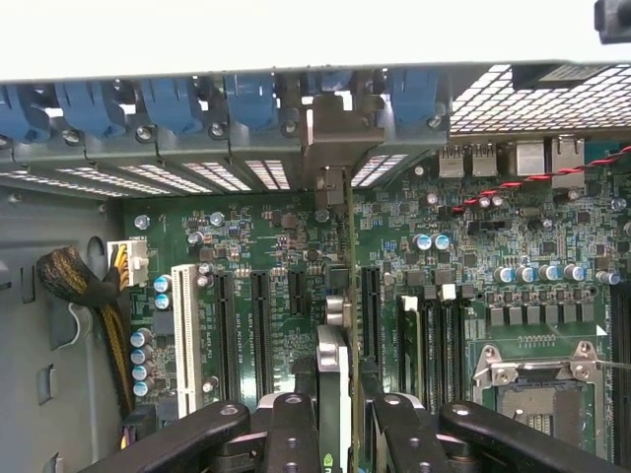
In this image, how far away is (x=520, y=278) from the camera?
8.49 inches

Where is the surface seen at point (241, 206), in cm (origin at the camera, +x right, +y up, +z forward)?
(-4.1, 1.9, 21.7)

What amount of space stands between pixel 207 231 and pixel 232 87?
133 millimetres

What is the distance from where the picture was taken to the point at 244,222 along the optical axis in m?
0.217

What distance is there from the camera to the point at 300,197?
0.716 ft

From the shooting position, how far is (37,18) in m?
0.066

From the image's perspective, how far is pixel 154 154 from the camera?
0.358 ft

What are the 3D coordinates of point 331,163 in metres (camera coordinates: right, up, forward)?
(0.006, 0.027, 0.135)

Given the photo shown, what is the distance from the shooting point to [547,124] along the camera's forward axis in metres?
0.171

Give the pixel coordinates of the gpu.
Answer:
(336, 360)

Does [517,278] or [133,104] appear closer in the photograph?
[133,104]

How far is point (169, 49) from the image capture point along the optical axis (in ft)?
0.219

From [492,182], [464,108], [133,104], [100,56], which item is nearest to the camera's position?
[100,56]

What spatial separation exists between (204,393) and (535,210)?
213 mm

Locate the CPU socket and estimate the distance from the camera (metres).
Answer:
[531, 383], 0.219 metres

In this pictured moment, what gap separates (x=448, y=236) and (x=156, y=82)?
174mm

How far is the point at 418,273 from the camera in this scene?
217 mm

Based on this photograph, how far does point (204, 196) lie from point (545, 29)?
18.1 centimetres

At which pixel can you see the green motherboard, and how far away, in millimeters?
(286,246), 218 millimeters

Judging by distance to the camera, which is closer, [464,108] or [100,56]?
[100,56]
